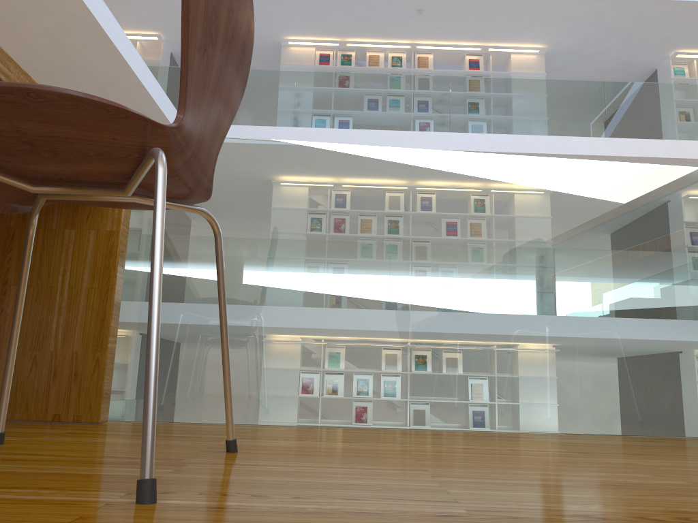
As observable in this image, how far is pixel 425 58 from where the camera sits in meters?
8.38

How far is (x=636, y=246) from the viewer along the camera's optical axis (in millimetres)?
1704

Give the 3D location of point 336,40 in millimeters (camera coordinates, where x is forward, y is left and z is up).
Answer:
(8267, 172, 3025)

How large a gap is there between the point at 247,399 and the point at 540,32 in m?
7.80

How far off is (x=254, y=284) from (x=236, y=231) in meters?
0.15

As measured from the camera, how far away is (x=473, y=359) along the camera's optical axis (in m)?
1.60

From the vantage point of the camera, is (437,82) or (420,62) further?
(420,62)

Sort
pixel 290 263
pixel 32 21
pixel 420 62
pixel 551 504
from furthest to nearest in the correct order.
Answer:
pixel 420 62 → pixel 32 21 → pixel 290 263 → pixel 551 504

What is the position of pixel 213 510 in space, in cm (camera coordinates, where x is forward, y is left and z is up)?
(51, 11, -21)

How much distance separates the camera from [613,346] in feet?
5.38

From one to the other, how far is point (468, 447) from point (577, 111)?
6747 millimetres

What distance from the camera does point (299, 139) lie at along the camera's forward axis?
6852mm

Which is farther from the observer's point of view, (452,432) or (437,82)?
(437,82)

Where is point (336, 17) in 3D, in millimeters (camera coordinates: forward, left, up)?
(7807, 163, 3156)

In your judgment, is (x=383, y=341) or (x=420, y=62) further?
(x=420, y=62)

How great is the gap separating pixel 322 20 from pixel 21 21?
3960 mm

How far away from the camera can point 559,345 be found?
163 cm

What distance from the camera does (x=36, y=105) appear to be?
2.07 feet

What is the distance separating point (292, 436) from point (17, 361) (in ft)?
2.24

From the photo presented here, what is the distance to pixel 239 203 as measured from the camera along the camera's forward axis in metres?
1.63

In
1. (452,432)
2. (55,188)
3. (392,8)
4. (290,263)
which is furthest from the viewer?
(392,8)

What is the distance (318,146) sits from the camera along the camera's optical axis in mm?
1681

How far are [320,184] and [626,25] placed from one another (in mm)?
7654
